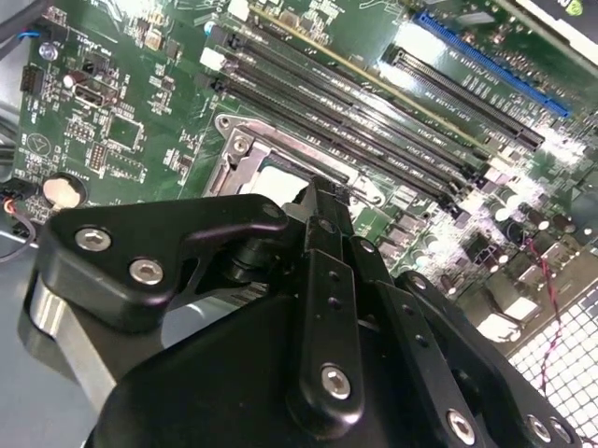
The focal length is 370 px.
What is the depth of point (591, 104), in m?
0.167
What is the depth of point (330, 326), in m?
0.075
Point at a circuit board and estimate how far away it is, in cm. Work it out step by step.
Location: (380, 97)
Edge pixels: (32, 45), (588, 174)
Span in the image = √((588 − 32)² + (174 − 45)²) = 571 px
Physical span ≈ 29.4 cm
Distance from the camera = focal length × physical span / span in the image = 370 × 29.4 / 571 = 19.1 cm
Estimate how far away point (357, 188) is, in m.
0.206
